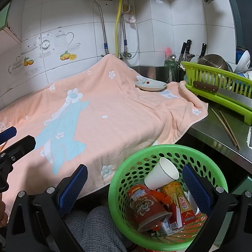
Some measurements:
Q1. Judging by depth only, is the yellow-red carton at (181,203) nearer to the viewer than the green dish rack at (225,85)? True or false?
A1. true

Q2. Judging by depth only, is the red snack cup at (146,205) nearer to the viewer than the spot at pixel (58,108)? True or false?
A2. true

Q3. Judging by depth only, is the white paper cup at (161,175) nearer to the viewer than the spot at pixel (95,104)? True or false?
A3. true

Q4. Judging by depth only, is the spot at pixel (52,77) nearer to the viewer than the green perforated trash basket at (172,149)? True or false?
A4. false

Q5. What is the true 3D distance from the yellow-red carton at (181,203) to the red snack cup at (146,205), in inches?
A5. 3.9in

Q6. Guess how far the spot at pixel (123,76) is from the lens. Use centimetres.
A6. 65.2cm

